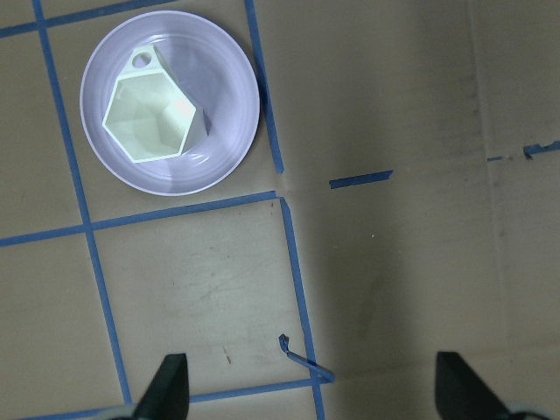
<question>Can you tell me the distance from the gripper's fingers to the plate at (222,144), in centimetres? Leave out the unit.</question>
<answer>34.7</answer>
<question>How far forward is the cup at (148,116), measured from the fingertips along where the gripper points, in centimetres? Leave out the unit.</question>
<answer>30.0</answer>
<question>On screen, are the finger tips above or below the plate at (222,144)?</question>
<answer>below</answer>
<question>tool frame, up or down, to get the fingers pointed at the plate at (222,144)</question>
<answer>up</answer>
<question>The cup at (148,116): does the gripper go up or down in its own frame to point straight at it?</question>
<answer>up</answer>
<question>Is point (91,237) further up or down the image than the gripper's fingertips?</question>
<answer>up</answer>
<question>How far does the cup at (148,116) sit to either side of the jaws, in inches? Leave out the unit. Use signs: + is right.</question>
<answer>-6.3</answer>
